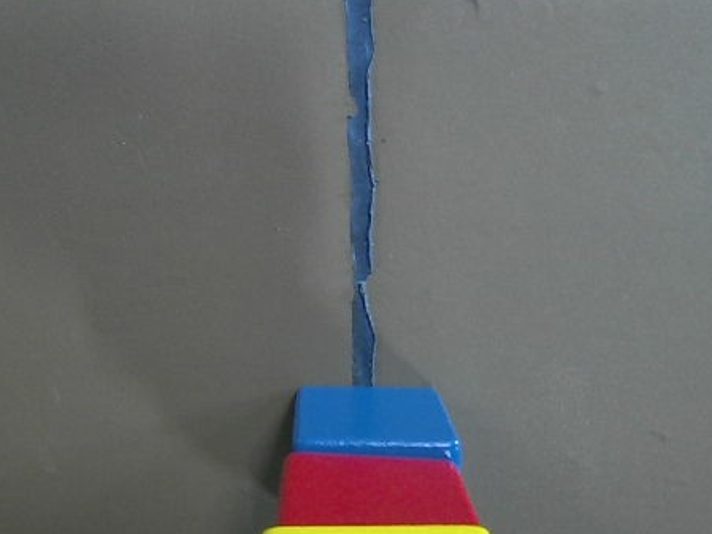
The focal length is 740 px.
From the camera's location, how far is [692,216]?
0.855 ft

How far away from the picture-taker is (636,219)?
26.0 cm

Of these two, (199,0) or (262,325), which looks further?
(262,325)

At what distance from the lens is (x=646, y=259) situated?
0.26 m

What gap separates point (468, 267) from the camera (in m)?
0.26

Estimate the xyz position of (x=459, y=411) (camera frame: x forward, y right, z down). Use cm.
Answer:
(26.8, 3.7, 5.2)

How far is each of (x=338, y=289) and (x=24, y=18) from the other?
138 mm

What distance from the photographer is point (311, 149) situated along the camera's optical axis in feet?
0.82

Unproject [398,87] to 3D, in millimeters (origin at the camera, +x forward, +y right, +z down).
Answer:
(247, 14, -60)

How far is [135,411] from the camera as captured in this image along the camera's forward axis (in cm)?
26.2

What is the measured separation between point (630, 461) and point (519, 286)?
0.08 m

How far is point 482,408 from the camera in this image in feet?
0.88

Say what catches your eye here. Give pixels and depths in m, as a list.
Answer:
- red block (379, 488): 0.196 m
- blue block (373, 422): 0.232 m

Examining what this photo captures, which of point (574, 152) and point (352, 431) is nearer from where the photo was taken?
point (352, 431)

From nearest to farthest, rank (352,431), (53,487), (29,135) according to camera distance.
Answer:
1. (352,431)
2. (29,135)
3. (53,487)

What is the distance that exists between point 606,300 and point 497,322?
0.129 ft

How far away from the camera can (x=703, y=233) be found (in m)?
0.26

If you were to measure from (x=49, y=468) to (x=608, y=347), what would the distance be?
0.673 feet
